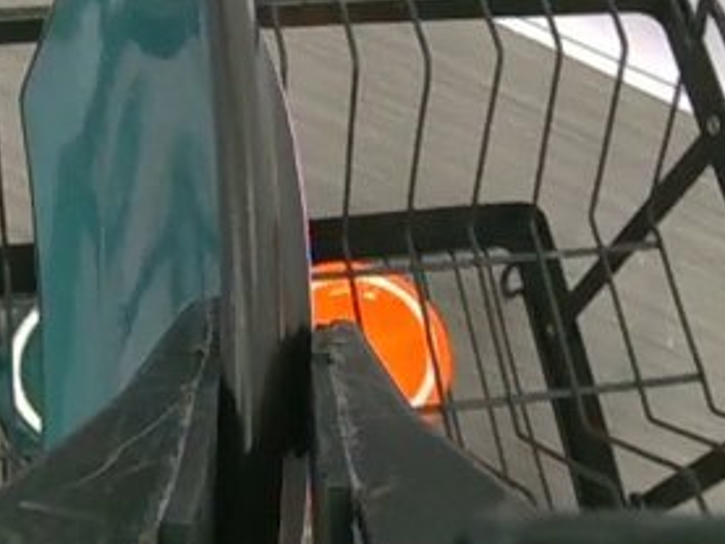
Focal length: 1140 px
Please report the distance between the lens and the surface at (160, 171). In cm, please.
The depth is 16.1 cm.
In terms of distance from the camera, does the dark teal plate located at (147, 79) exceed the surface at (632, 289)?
No.
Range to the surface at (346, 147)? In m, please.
The depth is 0.628 m.
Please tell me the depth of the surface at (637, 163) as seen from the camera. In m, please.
Somewhere near 0.658 m.
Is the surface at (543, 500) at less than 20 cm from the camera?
No.
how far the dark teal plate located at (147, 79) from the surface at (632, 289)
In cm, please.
Somewhere around 49.6 cm.
